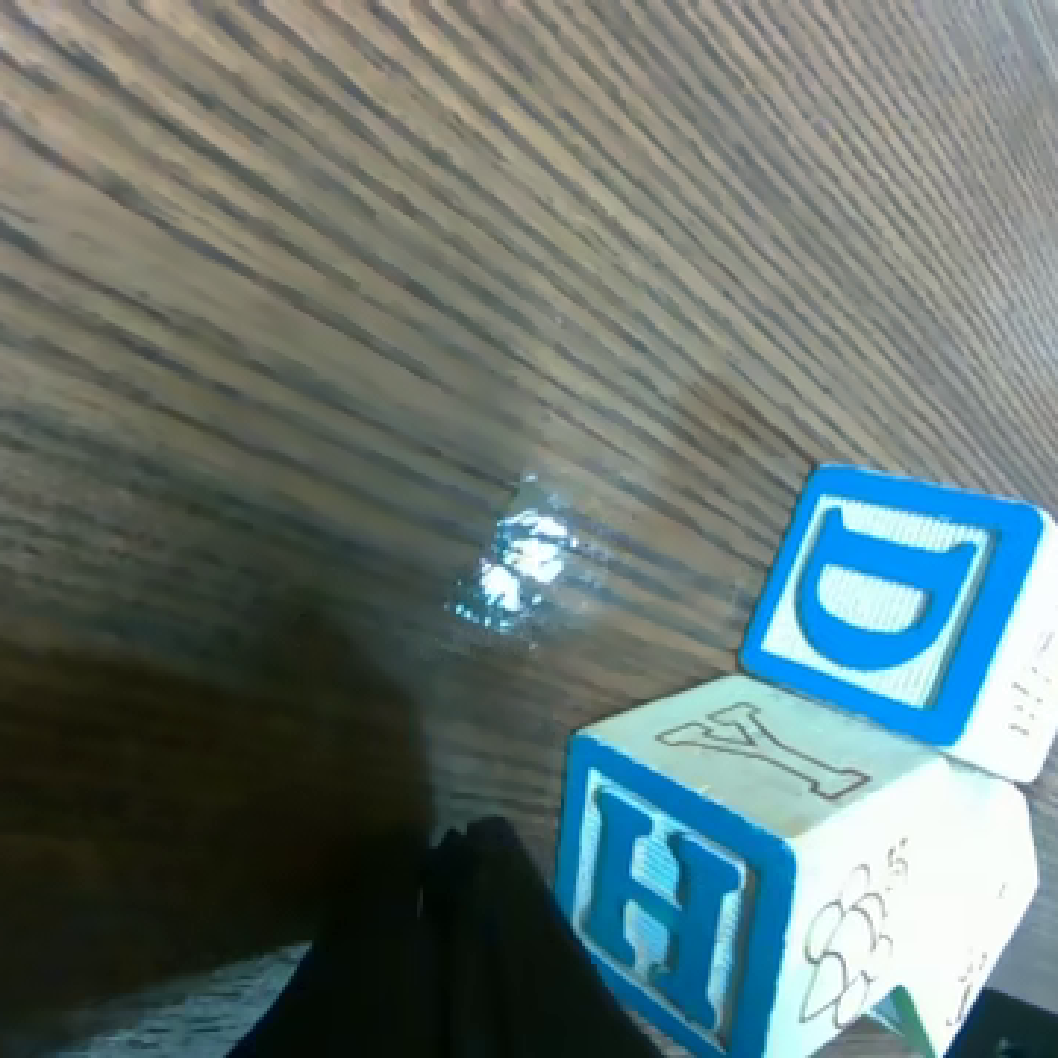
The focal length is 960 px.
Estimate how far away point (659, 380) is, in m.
0.104
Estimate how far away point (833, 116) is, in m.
0.112
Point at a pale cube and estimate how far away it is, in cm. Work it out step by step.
Location: (936, 598)
Edge pixels: (883, 724), (977, 496)
Span in pixels = sqrt((977 - 883)^2 + (724 - 496)^2) = 247 px
True span ≈ 2.9 cm
Depth = focal length * true span / span in pixels = 960 * 2.9 / 247 = 11.3 cm
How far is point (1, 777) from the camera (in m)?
0.070
